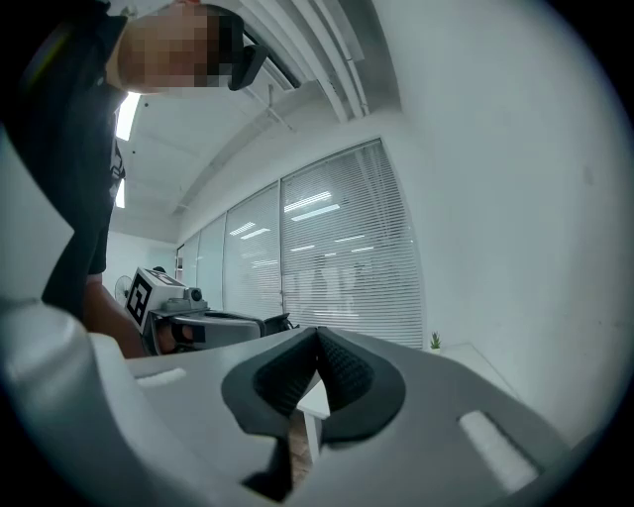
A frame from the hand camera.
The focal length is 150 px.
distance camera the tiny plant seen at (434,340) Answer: 68.1 cm
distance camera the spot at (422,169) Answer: 92.5 cm
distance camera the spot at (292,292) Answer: 131.2 cm
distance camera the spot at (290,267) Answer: 135.6 cm
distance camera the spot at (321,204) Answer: 130.6 cm
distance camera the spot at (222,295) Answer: 182.3 cm
